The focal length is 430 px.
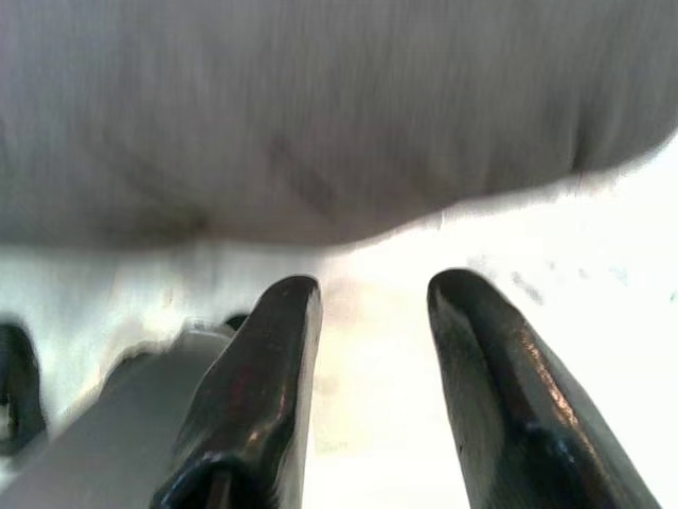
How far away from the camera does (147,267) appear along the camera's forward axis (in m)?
0.618

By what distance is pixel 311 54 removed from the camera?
119 mm

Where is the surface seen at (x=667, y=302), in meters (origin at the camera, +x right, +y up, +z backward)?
(0.563, -0.091, -0.726)

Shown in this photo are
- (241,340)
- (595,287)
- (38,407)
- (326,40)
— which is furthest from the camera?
(595,287)

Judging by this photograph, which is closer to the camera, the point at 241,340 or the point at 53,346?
the point at 241,340

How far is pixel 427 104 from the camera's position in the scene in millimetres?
123

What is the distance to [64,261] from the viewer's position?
1.986 feet

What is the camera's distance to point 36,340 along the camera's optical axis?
23.10 inches

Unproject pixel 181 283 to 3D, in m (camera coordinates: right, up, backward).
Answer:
(-0.228, -0.050, -0.620)

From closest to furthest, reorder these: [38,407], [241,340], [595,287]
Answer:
[241,340] < [38,407] < [595,287]

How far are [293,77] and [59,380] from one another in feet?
2.080

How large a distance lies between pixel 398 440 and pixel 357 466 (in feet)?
0.232

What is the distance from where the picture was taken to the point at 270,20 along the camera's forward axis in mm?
119

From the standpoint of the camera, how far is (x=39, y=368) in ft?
1.914

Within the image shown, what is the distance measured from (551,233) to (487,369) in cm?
72.9

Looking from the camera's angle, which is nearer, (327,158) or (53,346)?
(327,158)

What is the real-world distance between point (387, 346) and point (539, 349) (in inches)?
23.48

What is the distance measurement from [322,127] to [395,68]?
1.06 inches

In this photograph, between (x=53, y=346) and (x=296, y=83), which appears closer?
(x=296, y=83)

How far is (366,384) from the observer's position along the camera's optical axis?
0.636m

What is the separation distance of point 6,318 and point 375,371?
0.522 metres

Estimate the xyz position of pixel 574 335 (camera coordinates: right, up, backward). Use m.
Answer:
(0.385, -0.141, -0.694)

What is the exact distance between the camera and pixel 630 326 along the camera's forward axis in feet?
2.334
